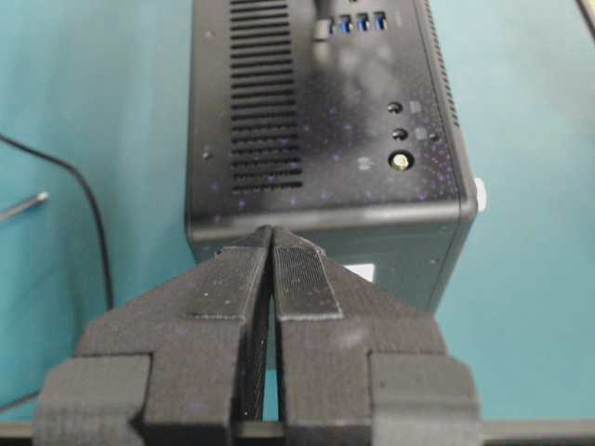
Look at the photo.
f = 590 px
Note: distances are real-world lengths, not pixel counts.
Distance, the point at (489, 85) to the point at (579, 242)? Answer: Somewhere around 16.0 cm.
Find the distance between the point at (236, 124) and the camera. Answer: It's about 25.9 cm away.
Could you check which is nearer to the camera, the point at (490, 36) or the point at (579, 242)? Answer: The point at (579, 242) is closer to the camera.
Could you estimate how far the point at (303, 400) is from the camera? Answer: Close to 7.3 cm.
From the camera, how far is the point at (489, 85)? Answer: I'd say 51.2 cm.
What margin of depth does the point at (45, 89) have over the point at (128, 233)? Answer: 7.9 cm behind.
